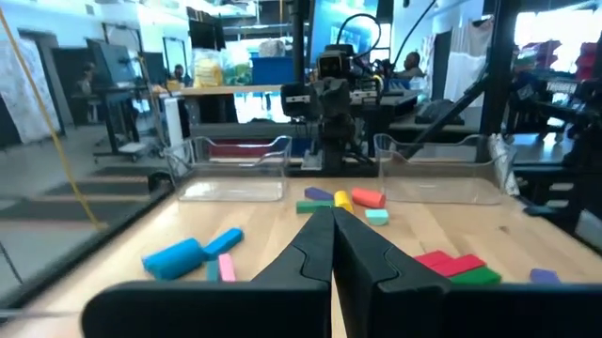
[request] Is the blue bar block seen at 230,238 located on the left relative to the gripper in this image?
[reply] Yes
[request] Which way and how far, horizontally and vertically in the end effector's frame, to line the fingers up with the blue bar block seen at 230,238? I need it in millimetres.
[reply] Left by 120 mm, down by 195 mm
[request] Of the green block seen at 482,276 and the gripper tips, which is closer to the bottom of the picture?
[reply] The green block seen at 482,276
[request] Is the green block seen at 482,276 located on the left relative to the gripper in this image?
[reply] No
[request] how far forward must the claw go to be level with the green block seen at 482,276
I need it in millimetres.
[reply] ~196 mm
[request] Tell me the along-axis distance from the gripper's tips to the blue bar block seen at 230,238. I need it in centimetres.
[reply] ~29.9 cm
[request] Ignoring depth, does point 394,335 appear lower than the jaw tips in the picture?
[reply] Yes
